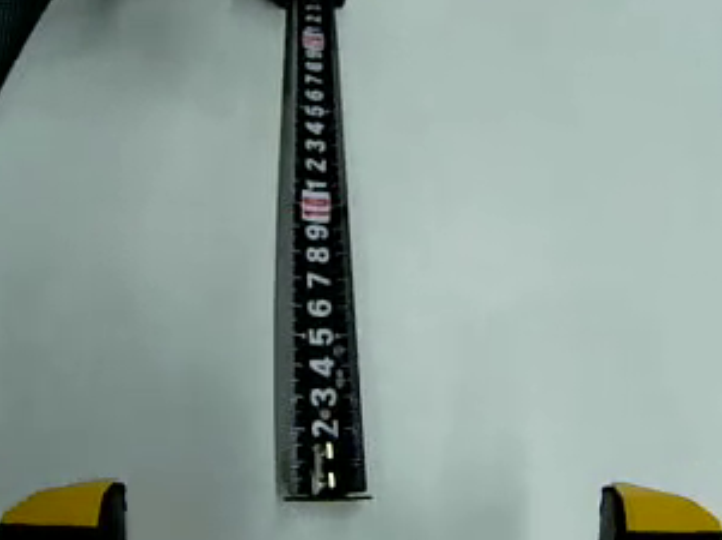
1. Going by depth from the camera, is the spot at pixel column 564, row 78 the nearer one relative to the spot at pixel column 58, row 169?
No
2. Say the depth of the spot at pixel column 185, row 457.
14.5 cm
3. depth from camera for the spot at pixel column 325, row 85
19.8 cm
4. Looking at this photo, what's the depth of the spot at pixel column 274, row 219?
17.9 cm
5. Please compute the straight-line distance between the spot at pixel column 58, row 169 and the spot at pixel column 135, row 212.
4.7 cm
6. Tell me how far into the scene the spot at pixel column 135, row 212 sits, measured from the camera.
17.7 cm
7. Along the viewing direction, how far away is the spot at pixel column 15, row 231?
17.1 cm
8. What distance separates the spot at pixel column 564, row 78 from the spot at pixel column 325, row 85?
11.6 cm
